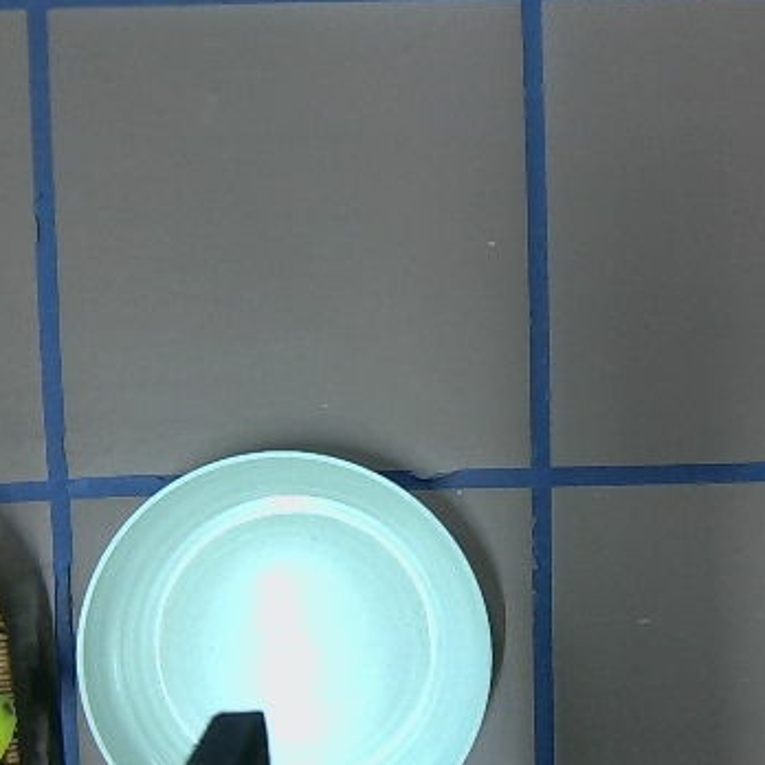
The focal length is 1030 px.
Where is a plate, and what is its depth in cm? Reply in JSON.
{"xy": [282, 585], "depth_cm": 50.8}
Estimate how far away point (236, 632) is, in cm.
50.9
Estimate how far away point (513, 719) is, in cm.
51.8
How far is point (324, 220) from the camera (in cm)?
50.0
